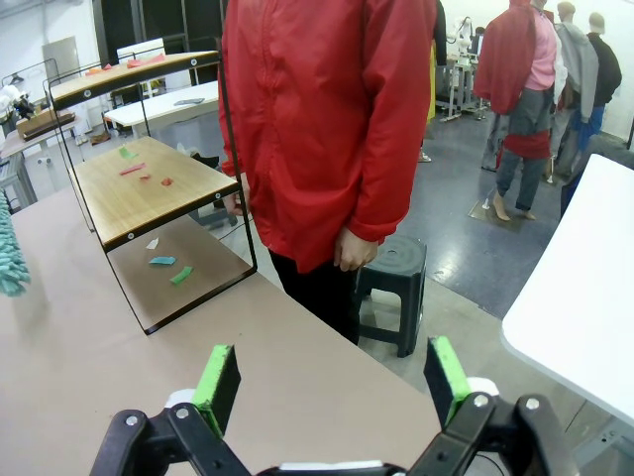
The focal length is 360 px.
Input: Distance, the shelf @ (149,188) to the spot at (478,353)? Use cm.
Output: 140.8 centimetres
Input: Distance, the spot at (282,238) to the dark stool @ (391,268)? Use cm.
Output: 63.9 centimetres
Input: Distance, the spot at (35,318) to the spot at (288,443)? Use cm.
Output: 50.2 centimetres
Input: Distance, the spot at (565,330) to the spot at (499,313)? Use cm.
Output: 123.8 centimetres
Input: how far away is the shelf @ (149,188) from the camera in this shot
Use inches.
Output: 19.3 inches
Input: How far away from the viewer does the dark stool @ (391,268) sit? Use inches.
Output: 48.5 inches
